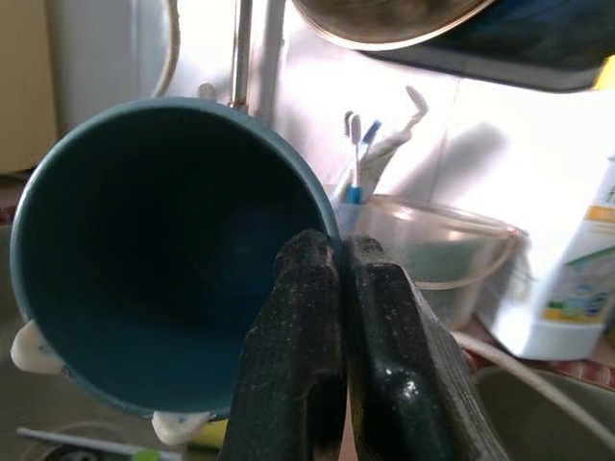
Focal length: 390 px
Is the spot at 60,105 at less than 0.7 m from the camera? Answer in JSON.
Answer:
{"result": true}
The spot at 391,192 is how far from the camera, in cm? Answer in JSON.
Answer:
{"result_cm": 41.1}
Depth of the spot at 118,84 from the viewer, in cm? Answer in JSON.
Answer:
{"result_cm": 50.0}
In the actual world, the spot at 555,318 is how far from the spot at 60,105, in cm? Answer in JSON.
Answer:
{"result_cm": 63.0}
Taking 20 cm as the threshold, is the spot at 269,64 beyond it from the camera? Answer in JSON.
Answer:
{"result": true}
